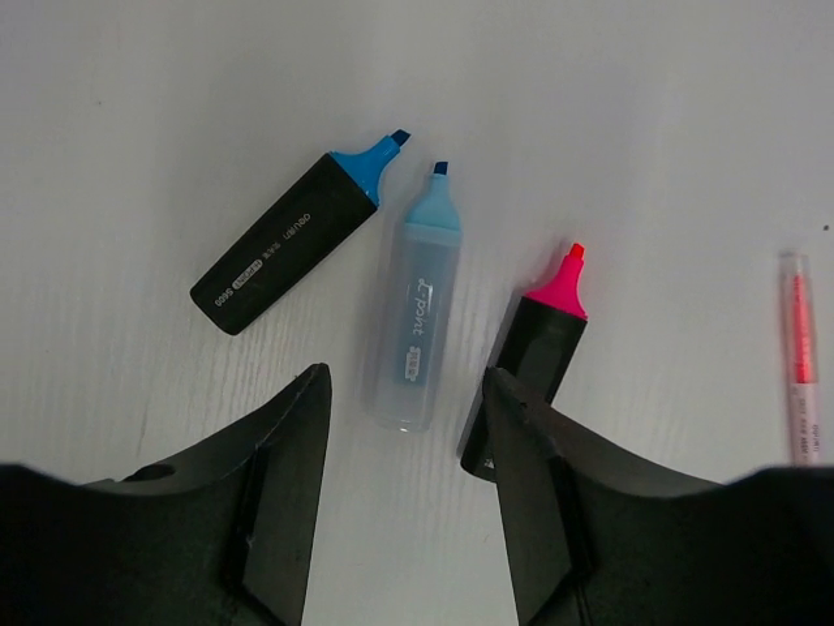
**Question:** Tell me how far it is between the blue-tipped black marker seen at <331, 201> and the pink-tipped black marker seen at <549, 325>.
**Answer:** It's about 9.2 cm.

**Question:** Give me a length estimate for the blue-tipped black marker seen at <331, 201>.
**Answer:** Maybe 9.9 cm.

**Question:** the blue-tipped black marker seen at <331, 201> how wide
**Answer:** It's about 2.5 cm across.

